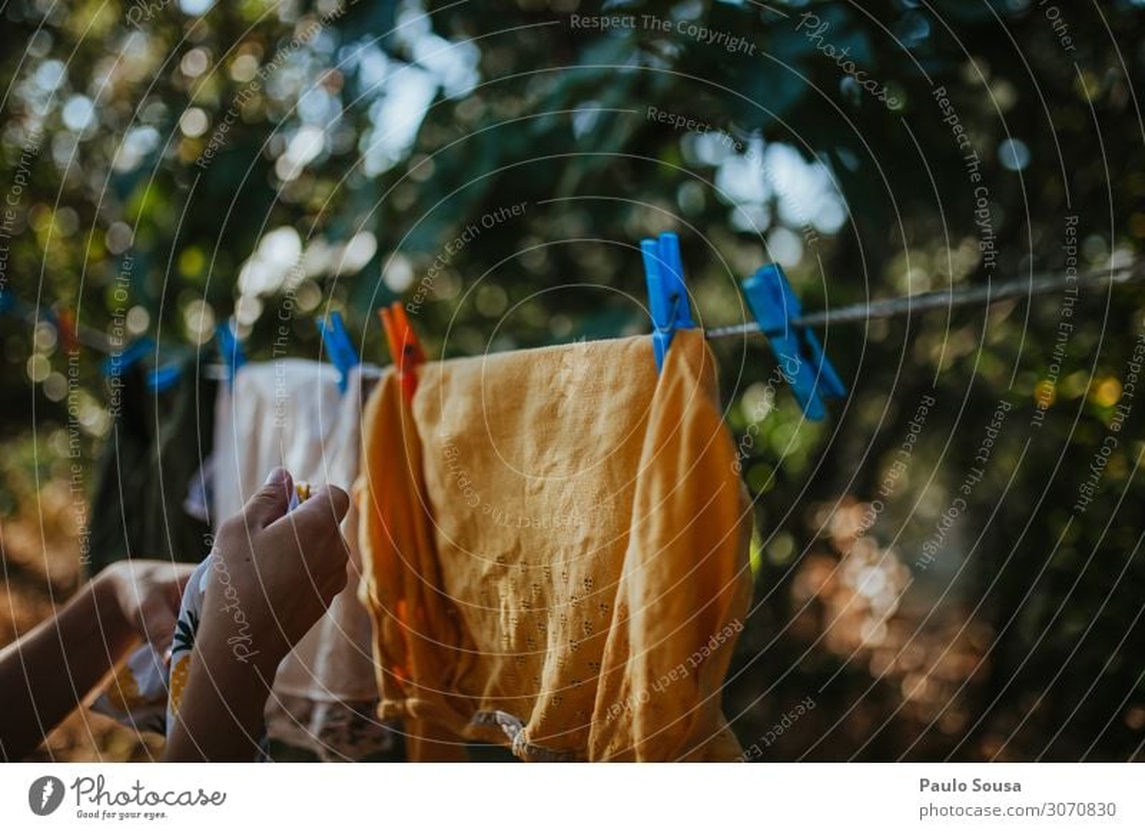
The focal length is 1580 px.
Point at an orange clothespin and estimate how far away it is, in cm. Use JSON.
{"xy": [402, 347], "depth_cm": 98.4}
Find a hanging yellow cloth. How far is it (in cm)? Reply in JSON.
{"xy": [554, 554], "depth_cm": 90.0}
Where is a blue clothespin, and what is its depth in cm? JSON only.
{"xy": [792, 341], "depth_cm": 87.1}
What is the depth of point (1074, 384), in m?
1.313
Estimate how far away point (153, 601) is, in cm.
95.8
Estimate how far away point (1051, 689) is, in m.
1.381
